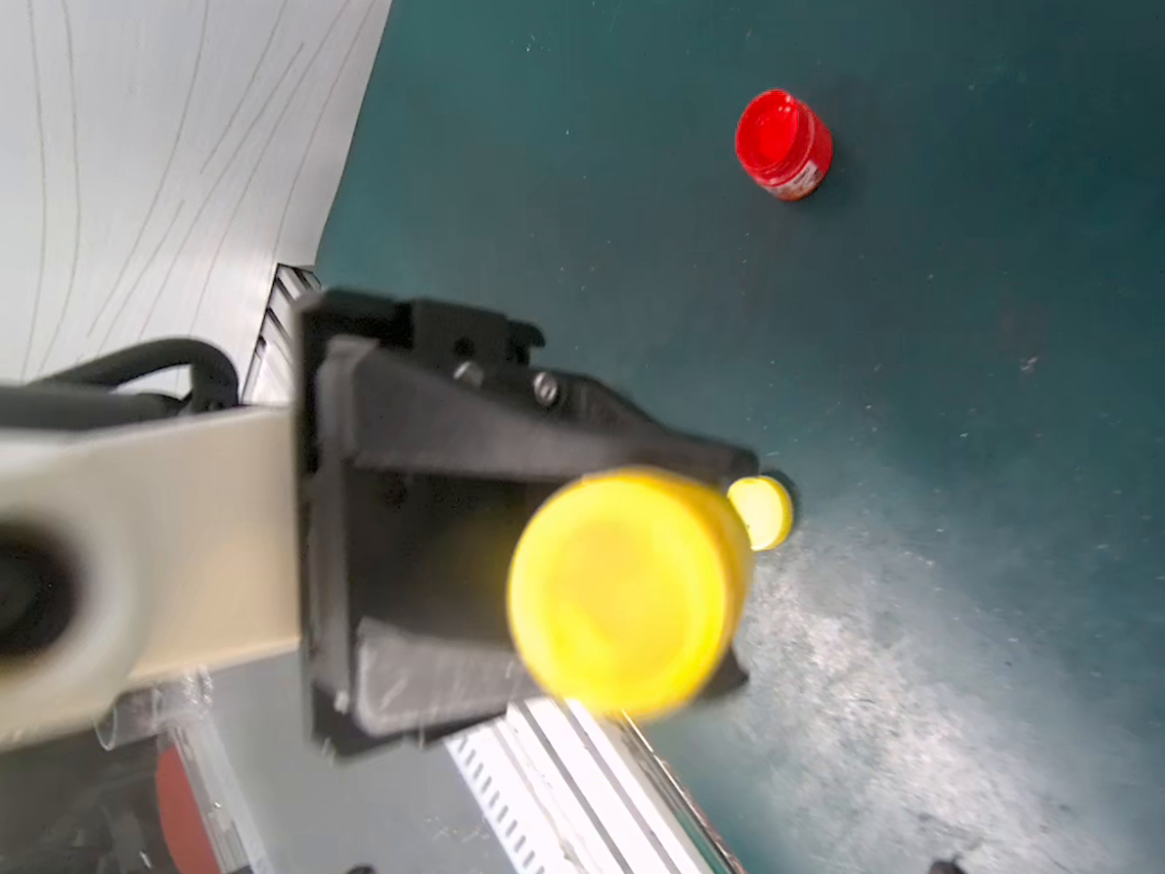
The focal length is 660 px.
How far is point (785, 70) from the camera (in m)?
0.309
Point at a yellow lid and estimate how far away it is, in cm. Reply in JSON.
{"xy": [630, 566], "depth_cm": 9.0}
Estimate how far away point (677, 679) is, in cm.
9.0
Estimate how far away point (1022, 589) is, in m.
0.255
